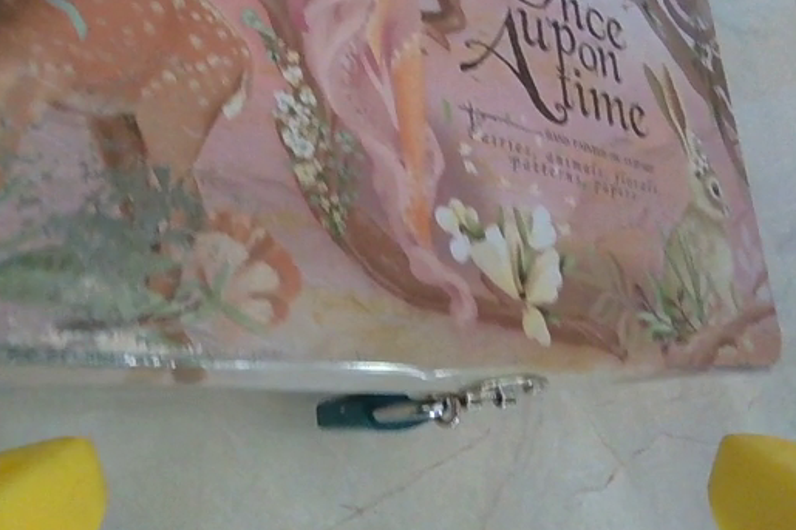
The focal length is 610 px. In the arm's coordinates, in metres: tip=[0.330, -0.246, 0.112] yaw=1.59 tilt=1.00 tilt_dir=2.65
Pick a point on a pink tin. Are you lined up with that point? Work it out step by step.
Pink tin: pixel (380, 99)
Going straight down, the gripper lands at: (192, 472)
Error right in the image: about -0.002 m
Error up in the image: about 0.068 m
Image right, in the arm's axes = (cos(yaw), sin(yaw)) = (cos(1.59), sin(1.59)) = (-0.019, 1.000)
Image up, in the arm's axes = (-sin(yaw), cos(yaw)) = (-1.000, -0.019)
Move = error right * image right + error up * image up = -0.002 * (-0.019, 1.000) + 0.068 * (-1.000, -0.019) = (-0.068, -0.003) m
Target = tip + move = (0.330, -0.246) + (-0.068, -0.003) = (0.262, -0.249) m
Distance to move = sqrt((-0.068)^2 + (-0.003)^2) = 0.068 m
Lined up (within 0.02 m)? 0.068 >= 0.02, so no
